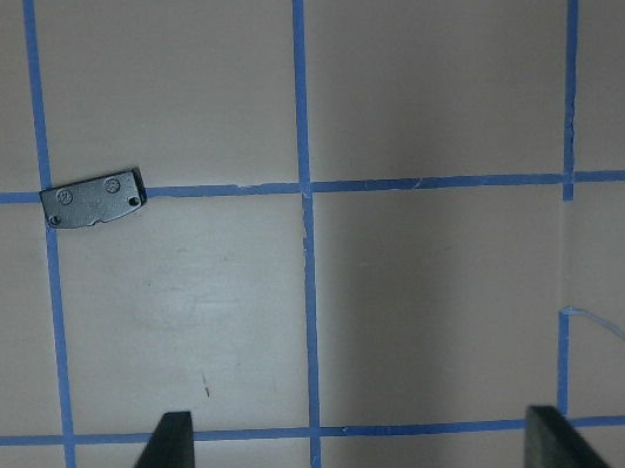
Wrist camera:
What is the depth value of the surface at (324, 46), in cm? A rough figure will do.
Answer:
I'd estimate 49 centimetres.
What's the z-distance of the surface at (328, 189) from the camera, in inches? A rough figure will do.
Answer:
Approximately 20 inches.
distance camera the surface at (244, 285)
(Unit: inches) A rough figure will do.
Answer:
The surface at (244, 285) sits about 20 inches away.
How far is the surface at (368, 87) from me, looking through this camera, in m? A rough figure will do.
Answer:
The camera is 0.49 metres from the surface at (368, 87).
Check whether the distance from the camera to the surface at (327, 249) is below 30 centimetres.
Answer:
no
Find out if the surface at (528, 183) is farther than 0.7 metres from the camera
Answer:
no
